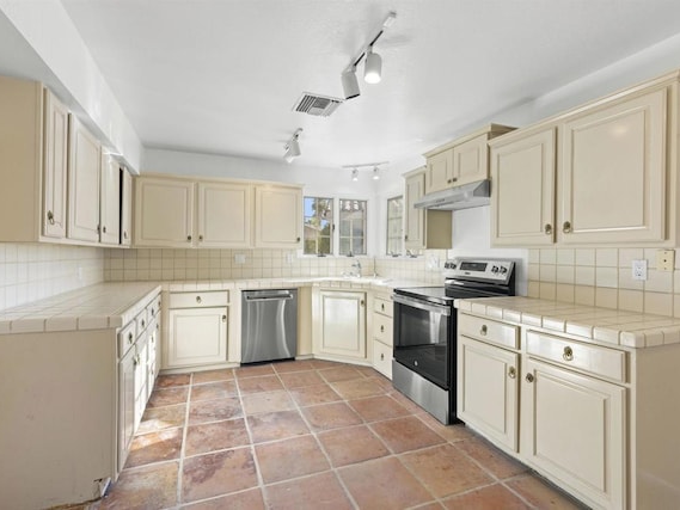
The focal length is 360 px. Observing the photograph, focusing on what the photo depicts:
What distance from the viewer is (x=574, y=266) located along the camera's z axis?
2.33 meters

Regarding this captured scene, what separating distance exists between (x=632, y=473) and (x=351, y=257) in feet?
11.7

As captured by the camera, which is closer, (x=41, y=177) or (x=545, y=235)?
(x=41, y=177)

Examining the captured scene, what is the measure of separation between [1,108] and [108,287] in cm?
188

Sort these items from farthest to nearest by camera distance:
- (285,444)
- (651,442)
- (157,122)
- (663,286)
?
(157,122), (285,444), (663,286), (651,442)

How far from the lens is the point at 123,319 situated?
1794 mm

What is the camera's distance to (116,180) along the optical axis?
2.94 metres

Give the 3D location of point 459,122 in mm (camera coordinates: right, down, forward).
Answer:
(1012, -1128, 3072)

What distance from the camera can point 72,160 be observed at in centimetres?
189

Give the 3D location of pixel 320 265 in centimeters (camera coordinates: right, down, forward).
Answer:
(-25, 14, 464)

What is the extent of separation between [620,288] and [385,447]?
166cm

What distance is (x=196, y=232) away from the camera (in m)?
3.70

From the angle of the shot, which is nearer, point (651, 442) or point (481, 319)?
point (651, 442)

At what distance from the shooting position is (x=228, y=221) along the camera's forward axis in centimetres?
383

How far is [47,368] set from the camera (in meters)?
1.64

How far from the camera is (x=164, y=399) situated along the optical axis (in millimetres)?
2869

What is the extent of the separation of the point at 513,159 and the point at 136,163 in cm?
321

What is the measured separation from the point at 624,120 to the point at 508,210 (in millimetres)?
794

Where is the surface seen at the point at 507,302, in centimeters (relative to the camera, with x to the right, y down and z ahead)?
(107, 31, 232)

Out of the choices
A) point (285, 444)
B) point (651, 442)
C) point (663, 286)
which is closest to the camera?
point (651, 442)

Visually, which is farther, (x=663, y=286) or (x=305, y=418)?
(x=305, y=418)

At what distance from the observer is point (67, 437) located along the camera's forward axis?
1.67 metres

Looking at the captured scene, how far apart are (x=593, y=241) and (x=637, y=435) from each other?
912 millimetres
